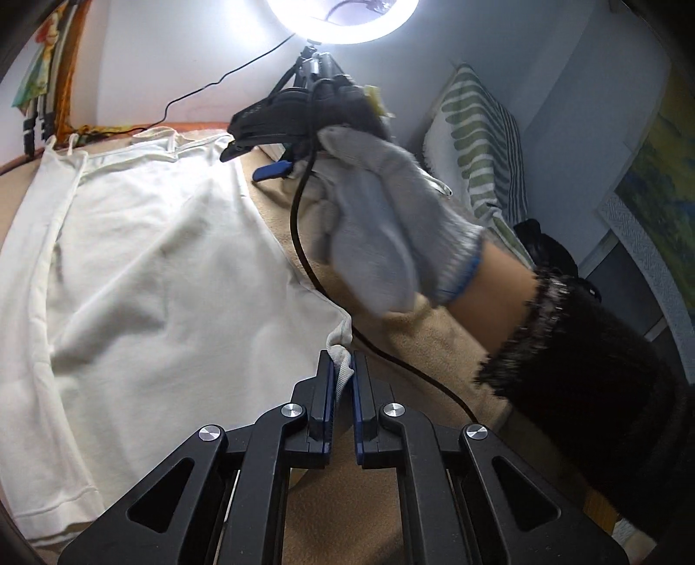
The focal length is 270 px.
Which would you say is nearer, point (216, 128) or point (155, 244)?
point (155, 244)

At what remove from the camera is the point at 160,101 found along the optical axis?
0.309 m

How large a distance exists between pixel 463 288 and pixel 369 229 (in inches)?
2.86

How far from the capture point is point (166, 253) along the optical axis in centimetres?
17.0

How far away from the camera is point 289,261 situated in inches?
8.57

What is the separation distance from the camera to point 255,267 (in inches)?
7.93

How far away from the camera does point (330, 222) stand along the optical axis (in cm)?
17.0

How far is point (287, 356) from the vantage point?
0.534ft

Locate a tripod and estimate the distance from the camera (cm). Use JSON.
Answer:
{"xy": [310, 67], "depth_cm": 18.0}

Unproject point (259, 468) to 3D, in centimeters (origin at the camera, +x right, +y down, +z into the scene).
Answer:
(-2.0, 4.4, 5.2)

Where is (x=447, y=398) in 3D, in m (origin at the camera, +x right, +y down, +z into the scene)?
(0.088, 0.093, 0.197)

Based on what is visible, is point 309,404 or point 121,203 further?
point 121,203

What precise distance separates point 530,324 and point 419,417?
10.9 cm

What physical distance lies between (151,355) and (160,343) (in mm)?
10

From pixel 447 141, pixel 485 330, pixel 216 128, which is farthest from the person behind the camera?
pixel 447 141

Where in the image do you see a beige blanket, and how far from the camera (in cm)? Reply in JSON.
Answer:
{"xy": [416, 347], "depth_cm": 22.1}

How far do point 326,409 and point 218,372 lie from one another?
9.2 cm

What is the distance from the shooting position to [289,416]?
2.95 inches

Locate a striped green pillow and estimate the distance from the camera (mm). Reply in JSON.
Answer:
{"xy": [478, 144], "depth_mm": 617}

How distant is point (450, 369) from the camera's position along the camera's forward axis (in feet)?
0.722
